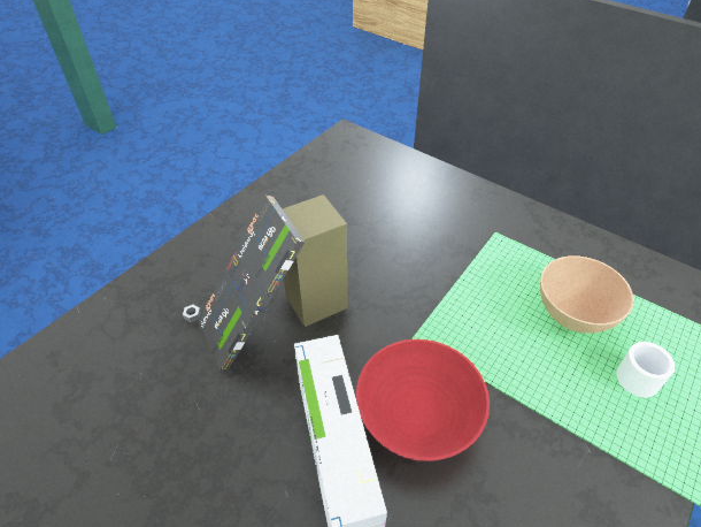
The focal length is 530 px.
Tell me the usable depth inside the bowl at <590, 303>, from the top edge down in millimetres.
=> 53
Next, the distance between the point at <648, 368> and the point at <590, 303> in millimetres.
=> 108
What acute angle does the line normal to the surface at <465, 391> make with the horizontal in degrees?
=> 41
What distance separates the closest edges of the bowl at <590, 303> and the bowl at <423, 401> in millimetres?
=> 129
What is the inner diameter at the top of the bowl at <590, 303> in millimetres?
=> 108
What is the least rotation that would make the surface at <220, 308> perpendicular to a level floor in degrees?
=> 35
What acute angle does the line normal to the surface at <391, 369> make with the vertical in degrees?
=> 48
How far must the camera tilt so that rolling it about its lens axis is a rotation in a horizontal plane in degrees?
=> 43
